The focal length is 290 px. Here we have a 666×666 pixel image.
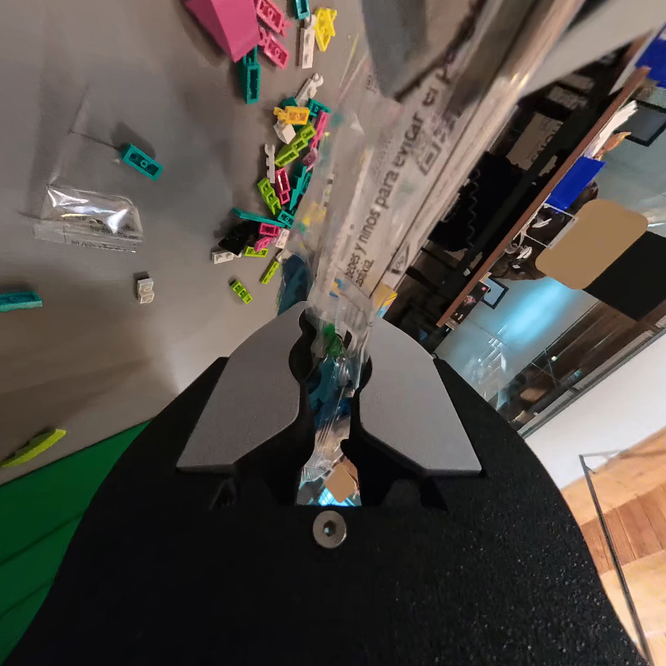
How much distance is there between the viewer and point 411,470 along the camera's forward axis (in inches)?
2.50

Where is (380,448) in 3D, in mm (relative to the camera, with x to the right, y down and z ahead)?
(11, 27, 67)

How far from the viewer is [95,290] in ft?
0.517

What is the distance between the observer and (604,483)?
318.5cm

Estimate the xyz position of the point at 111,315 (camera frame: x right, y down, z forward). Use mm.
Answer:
(-135, -11, 174)

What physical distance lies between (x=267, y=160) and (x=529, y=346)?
3981 mm

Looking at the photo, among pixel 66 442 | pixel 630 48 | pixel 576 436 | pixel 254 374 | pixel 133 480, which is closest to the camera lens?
pixel 133 480

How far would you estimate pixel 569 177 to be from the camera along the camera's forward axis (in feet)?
4.433

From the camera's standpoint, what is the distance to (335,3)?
6.17 inches

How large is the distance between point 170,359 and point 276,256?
126 millimetres

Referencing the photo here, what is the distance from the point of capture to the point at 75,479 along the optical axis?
20.8cm

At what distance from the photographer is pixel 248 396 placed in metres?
0.080

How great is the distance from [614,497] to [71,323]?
4.759 metres

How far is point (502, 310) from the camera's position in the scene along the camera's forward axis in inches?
135.48

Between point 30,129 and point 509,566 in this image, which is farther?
point 30,129

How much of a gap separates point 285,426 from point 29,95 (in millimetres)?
142

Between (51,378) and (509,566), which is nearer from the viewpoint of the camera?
(509,566)

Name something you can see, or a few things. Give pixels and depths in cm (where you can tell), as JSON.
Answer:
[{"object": "small empty clear bag", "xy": [90, 218]}, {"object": "grey table", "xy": [82, 340], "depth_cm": 17.0}, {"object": "green baseplate", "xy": [45, 526], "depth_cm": 18.2}]
